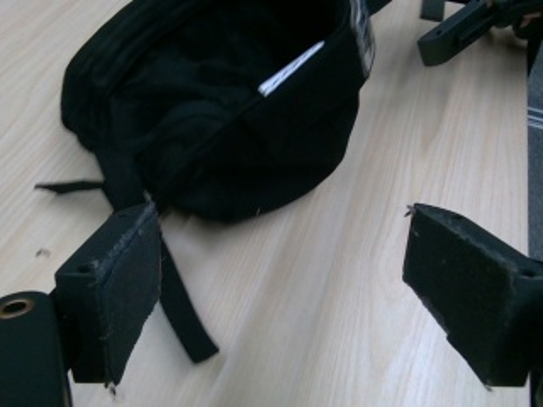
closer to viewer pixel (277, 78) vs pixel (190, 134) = Pixel (277, 78)
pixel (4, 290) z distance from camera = 0.19 m
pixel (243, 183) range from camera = 0.20 m
